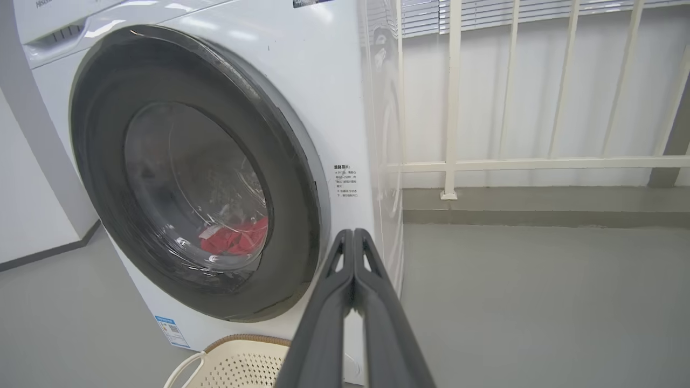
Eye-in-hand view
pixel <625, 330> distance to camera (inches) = 22.6
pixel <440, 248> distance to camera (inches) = 37.8
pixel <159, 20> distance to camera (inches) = 13.6
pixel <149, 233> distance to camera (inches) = 20.2
